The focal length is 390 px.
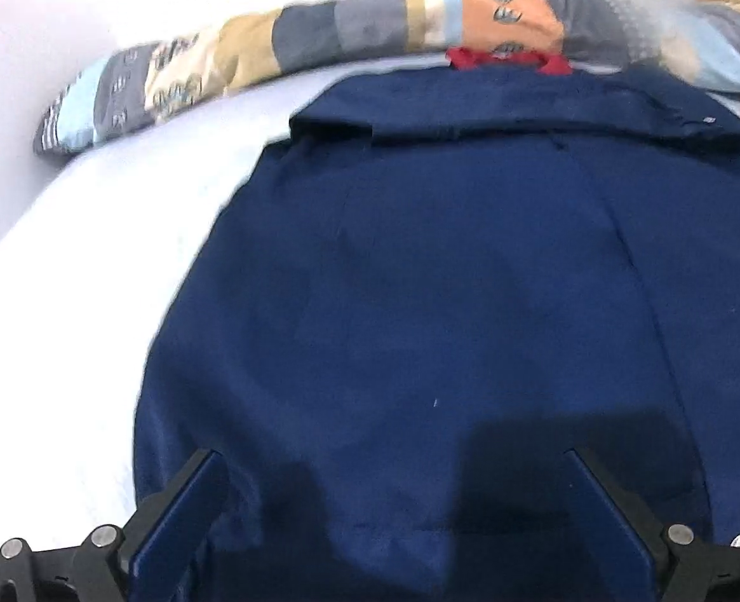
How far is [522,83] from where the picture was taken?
0.333 meters

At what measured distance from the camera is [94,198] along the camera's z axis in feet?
1.337

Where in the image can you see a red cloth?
[507, 59]

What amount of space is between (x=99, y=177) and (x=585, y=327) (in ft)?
2.074

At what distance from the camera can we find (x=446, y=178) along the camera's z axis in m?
0.212

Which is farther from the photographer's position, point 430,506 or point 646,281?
point 646,281

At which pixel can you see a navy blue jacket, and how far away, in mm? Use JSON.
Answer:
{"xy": [476, 304], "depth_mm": 158}

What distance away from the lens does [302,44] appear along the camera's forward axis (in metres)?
0.529

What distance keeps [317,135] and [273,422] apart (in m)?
0.251

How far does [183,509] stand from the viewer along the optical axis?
74 mm

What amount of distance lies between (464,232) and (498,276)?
0.031 metres

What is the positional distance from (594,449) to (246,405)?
0.127m

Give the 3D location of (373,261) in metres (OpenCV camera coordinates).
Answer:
(0.001, -0.019, 0.183)

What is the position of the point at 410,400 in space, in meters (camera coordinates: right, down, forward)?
(0.014, 0.035, 0.135)

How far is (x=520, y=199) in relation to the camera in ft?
0.631

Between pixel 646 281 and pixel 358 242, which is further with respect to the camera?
pixel 358 242

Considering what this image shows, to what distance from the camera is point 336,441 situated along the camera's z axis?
12.8 centimetres

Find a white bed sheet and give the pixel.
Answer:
(44, 367)

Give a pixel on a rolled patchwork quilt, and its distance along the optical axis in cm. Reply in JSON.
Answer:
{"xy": [349, 43], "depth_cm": 52.8}

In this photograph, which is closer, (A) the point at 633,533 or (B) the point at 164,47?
(A) the point at 633,533

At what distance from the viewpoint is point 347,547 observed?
10.3cm
